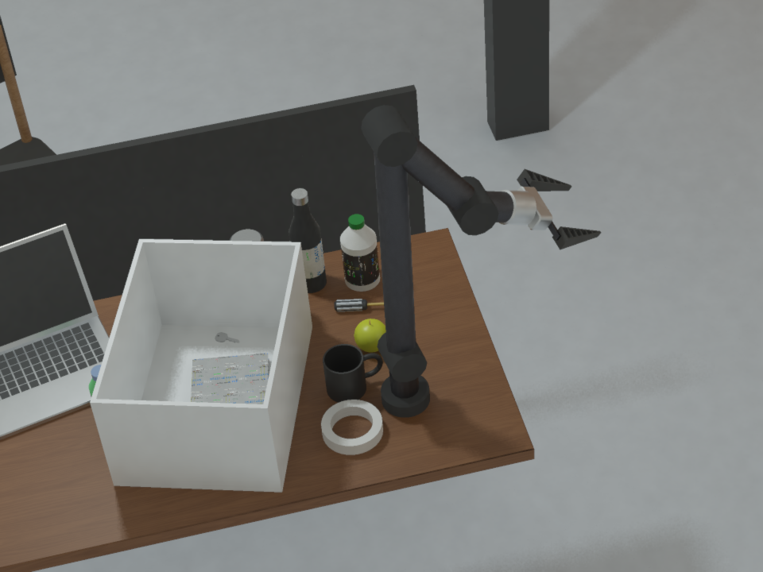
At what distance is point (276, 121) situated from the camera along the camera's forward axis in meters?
3.407

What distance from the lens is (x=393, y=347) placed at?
2.879 meters

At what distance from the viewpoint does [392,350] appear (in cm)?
288.7

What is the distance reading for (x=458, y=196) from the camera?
2.646 m

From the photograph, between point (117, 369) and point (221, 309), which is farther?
point (221, 309)

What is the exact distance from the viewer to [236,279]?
10.097ft

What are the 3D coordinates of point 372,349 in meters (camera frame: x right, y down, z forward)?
(-0.017, 0.117, 3.071)

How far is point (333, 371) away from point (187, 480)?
12.72 inches

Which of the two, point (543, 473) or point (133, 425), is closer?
point (133, 425)

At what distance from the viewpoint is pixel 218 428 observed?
2.773 m

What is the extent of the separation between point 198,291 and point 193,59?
2364mm

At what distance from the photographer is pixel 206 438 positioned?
2.795 meters

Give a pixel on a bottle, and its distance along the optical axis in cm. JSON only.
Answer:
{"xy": [359, 255], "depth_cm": 315.2}

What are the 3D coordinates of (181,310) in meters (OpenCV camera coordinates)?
(-0.380, 0.046, 3.152)

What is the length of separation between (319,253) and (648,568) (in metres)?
1.205

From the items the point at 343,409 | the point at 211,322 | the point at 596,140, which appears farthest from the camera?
the point at 596,140

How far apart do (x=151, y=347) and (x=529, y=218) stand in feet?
2.638

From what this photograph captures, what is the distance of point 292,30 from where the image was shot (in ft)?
17.767
